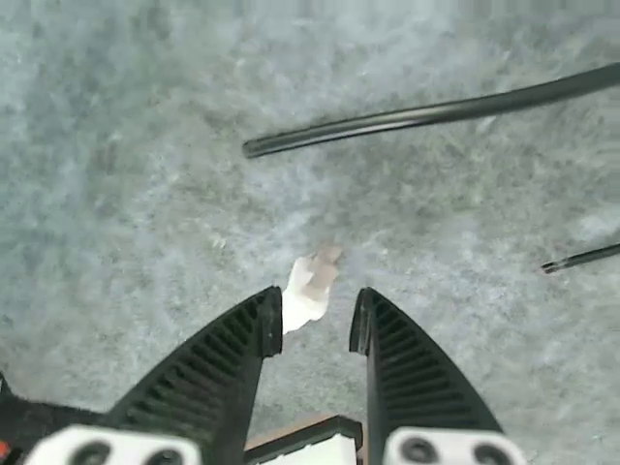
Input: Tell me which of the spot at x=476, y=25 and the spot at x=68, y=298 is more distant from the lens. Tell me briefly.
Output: The spot at x=68, y=298, it's more distant.
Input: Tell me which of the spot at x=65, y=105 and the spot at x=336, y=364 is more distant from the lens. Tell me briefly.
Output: The spot at x=336, y=364, it's more distant.
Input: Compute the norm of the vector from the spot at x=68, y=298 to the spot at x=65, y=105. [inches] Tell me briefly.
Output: I get 3.0 inches.
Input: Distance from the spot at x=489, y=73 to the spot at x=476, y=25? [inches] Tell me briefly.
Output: About 0.5 inches.
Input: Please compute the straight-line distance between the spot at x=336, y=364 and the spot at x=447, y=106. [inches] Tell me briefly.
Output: About 4.4 inches, straight-line.
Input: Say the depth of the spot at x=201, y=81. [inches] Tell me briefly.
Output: 5.1 inches from the camera.
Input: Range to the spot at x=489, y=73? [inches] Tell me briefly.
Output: Its depth is about 5.1 inches.
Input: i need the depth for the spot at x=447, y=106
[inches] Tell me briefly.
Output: 5.2 inches, roughly.
